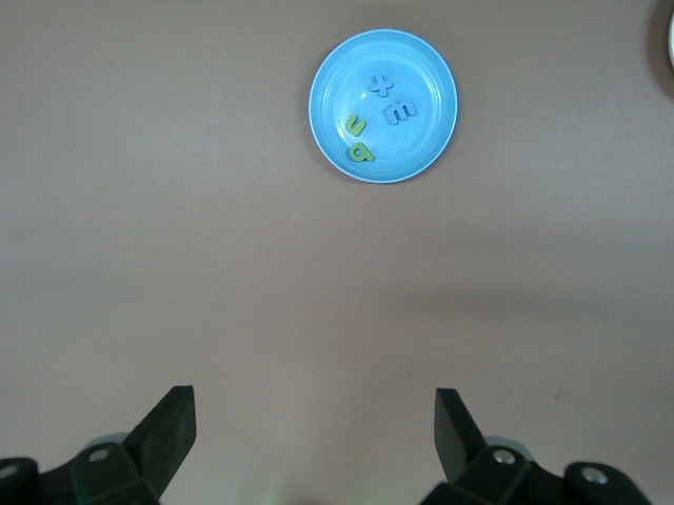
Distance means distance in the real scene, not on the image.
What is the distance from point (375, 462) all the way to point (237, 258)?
40.2cm

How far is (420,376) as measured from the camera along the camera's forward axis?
640 mm

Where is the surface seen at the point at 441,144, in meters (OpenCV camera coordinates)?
(0.138, -0.153, 0.554)

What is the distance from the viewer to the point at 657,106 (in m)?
0.560

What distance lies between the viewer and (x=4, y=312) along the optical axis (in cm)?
64.4

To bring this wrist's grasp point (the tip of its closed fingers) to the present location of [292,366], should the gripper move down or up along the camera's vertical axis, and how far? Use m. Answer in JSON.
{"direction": "down", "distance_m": 0.111}

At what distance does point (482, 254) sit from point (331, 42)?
0.369m

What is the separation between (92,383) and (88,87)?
1.508 feet

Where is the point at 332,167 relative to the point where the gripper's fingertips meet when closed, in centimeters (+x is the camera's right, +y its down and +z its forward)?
(-0.1, -19.1, 42.3)

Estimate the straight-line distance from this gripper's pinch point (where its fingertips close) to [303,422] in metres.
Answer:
0.541

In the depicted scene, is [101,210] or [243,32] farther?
[101,210]

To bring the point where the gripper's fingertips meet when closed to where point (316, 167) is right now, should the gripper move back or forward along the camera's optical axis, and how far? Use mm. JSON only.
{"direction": "forward", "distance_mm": 424}

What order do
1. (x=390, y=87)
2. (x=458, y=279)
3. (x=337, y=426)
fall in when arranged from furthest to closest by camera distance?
(x=337, y=426) > (x=458, y=279) > (x=390, y=87)

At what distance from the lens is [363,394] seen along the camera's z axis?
64.9cm

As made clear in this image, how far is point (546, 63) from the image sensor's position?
55.4cm

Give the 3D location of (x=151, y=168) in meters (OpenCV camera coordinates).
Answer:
(-0.278, -0.130, 0.597)

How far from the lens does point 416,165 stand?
56.5cm

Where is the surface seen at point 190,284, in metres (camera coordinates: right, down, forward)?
(-0.231, 0.042, 0.627)

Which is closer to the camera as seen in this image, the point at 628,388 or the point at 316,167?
the point at 316,167

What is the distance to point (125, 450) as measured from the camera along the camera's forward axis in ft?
0.364

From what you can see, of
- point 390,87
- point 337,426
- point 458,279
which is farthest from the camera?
point 337,426

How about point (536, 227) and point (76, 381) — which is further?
point (76, 381)

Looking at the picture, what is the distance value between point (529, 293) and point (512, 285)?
2.8 centimetres

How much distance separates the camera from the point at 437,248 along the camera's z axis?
603 millimetres

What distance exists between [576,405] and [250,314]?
1.752 ft

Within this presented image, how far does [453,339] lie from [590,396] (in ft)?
0.782

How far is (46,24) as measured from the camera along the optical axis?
567 millimetres
